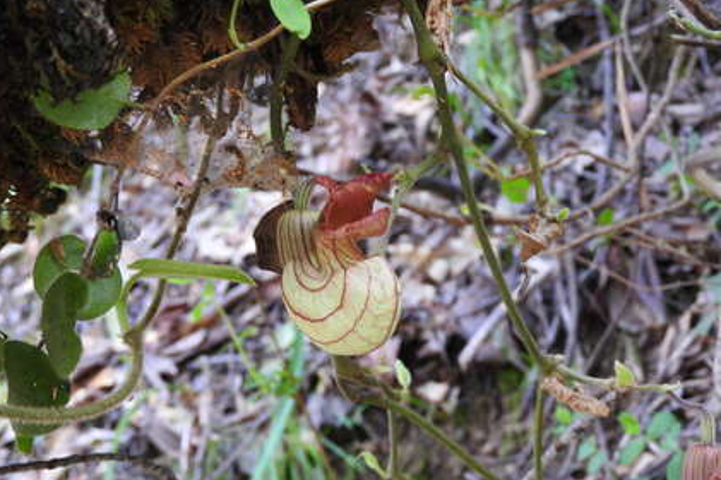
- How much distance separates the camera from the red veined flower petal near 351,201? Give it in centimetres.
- Approximately 25.5 cm
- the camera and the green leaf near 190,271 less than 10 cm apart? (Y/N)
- N
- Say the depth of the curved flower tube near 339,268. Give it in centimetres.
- Approximately 25.1 cm
